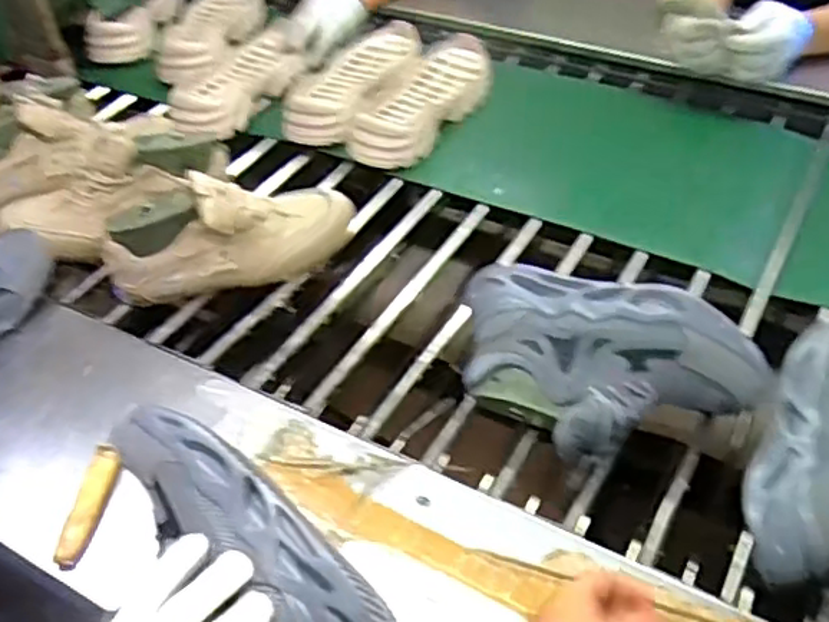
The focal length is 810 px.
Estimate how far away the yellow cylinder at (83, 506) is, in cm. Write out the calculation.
Edge pixels: (113, 447), (61, 570)
Actual size ≈ 11.7 cm
Apparent size = √((113 - 61)² + (570 - 447)²) = 134 px
Distance = focal length × actual size / apparent size = 810 × 11.7 / 134 = 70.7 cm
